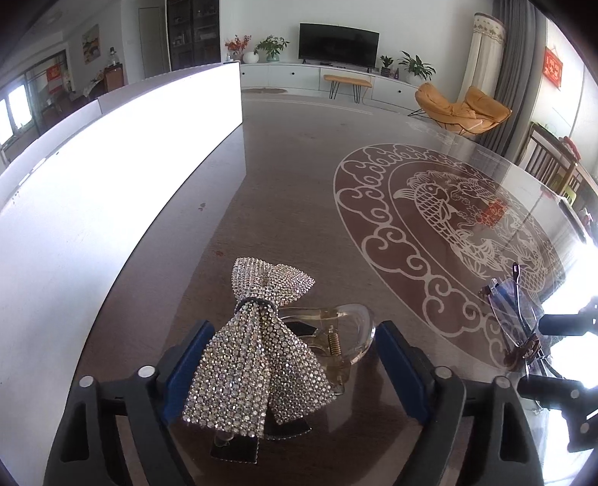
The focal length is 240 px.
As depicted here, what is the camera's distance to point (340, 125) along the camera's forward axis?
1.000 feet

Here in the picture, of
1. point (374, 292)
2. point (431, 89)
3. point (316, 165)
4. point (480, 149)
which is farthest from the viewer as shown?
point (431, 89)

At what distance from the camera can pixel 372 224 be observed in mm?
165

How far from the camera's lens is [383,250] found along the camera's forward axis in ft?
0.49

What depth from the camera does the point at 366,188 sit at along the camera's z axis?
0.20m

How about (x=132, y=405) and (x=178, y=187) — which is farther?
(x=178, y=187)

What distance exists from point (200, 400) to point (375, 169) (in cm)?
23.3

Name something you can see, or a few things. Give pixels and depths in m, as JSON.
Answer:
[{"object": "rhinestone-covered bow hair clip", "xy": [257, 347], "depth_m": 0.075}]

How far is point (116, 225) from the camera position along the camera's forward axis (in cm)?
11.9

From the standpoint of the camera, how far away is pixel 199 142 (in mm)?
205

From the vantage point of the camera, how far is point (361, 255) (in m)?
0.14

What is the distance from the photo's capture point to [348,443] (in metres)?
0.07

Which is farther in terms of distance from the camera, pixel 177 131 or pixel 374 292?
pixel 177 131

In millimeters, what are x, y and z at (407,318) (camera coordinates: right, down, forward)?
(60, 41, 116)

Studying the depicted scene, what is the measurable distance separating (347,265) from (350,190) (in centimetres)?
7.9

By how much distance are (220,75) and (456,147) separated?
1.273ft

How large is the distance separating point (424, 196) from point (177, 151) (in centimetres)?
22.6

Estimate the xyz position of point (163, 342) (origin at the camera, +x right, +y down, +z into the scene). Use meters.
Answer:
(-0.069, 0.050, 0.098)
